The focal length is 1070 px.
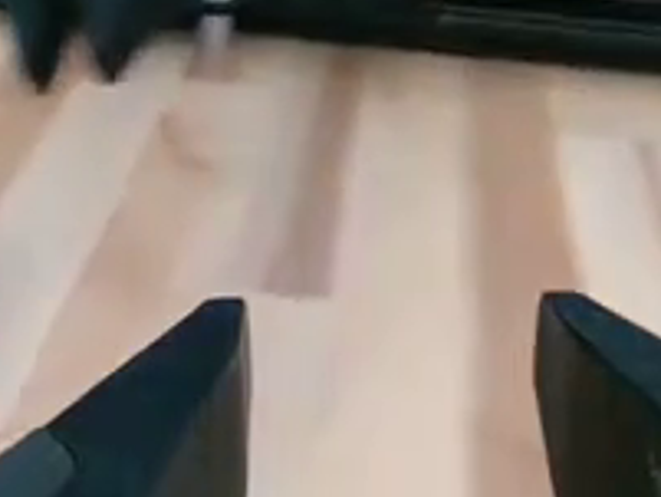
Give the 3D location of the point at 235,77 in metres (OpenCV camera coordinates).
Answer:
(-0.046, -0.083, 0.510)

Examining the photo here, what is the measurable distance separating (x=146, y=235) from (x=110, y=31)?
0.583ft

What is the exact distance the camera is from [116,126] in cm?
46.5

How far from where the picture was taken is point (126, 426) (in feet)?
0.248

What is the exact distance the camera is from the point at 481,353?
35.6 cm

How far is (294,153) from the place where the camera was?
456mm

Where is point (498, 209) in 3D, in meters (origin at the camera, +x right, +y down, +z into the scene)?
(0.067, -0.016, 0.431)

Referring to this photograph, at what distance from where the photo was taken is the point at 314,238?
40.3cm

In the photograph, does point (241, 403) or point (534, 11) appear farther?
point (534, 11)

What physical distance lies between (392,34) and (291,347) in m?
0.244

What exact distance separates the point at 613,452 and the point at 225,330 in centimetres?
3.4

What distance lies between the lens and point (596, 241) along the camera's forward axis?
41.8 centimetres

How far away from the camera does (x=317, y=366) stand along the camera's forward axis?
34.5 cm

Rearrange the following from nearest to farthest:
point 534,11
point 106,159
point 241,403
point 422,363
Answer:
1. point 241,403
2. point 422,363
3. point 106,159
4. point 534,11

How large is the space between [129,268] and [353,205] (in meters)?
0.095

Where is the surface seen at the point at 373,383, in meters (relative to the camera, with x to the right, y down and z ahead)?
(0.013, 0.042, 0.342)

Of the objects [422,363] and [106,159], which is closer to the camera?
[422,363]

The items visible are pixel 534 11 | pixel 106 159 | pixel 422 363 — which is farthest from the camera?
pixel 534 11

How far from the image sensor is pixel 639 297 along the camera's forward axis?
389 mm

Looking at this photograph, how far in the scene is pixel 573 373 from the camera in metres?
0.095

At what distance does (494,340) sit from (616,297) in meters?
0.055

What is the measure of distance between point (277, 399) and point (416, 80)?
239 mm
